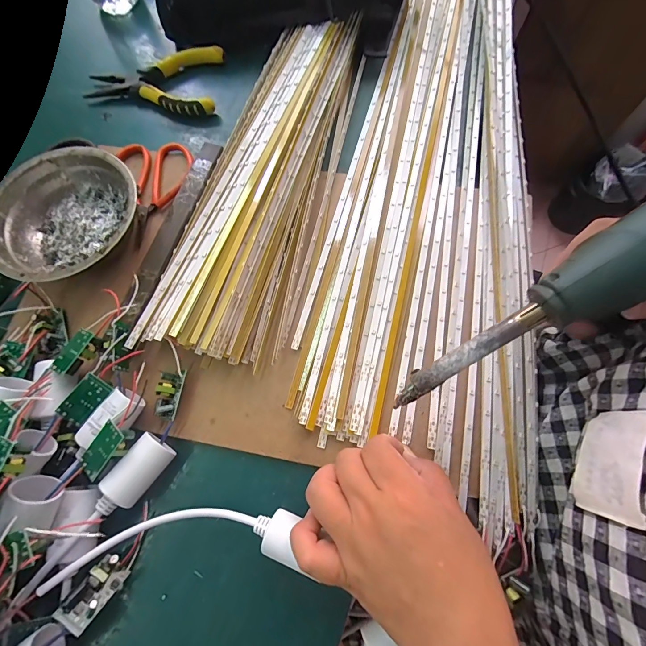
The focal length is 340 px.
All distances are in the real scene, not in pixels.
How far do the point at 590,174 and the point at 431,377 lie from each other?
3.232 ft

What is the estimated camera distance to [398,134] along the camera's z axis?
0.323m

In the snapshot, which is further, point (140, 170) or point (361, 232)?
point (140, 170)

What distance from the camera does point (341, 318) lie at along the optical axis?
0.897ft

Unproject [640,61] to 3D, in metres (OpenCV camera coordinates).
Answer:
(0.658, -0.543, 0.696)

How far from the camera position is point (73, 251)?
295 mm

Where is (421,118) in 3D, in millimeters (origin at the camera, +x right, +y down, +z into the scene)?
(98, -202, 333)

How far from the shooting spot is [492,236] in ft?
0.963

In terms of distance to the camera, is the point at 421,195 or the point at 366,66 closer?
the point at 421,195

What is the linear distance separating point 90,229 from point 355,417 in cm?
28.3

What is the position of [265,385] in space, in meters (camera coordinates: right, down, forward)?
(-0.046, 0.050, 0.268)

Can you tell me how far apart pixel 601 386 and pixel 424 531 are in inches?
5.67

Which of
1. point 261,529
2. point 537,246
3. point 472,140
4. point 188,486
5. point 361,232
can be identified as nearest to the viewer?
point 261,529

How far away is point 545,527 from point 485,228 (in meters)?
0.236

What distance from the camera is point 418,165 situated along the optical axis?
31.7cm

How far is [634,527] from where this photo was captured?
158 millimetres

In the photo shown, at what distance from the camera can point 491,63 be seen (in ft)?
1.124

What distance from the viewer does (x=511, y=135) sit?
1.057ft

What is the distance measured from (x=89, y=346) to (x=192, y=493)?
5.36 inches

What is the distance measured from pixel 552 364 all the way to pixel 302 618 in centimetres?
26.2

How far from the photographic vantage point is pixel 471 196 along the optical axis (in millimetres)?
309

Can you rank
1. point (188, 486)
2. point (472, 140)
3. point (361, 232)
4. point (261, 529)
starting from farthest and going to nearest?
point (472, 140), point (361, 232), point (188, 486), point (261, 529)

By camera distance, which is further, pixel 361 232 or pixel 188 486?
pixel 361 232
